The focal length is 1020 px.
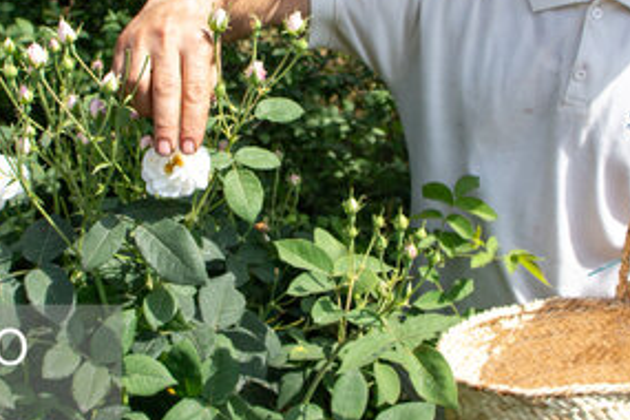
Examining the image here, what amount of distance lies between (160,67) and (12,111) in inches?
65.6

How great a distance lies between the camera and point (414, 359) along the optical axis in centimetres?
109

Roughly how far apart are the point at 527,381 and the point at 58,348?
30.6 inches

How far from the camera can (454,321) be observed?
1.19 metres

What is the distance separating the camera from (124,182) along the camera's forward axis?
1.20 m

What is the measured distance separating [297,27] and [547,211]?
705mm

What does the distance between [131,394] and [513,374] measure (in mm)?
645

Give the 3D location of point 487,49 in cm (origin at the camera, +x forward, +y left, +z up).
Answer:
(179, -30, 28)

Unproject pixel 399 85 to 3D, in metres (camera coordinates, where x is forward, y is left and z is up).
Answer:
(1.91, -0.16, 0.23)

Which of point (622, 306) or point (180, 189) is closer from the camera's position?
point (180, 189)

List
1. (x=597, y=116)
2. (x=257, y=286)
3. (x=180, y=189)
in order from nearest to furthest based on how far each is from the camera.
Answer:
(x=180, y=189) → (x=257, y=286) → (x=597, y=116)

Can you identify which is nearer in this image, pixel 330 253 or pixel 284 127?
pixel 330 253

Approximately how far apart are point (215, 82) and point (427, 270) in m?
0.34

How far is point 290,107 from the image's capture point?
46.5 inches

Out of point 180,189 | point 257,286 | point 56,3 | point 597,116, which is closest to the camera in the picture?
point 180,189

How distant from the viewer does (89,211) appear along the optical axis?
112cm

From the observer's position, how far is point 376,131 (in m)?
3.29

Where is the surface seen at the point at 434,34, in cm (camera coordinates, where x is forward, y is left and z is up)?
(182, -21, 32)

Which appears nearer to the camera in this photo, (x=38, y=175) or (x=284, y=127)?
(x=38, y=175)

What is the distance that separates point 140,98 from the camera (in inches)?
46.1

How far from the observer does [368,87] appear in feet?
11.3

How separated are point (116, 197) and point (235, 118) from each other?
17 centimetres

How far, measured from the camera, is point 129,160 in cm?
122
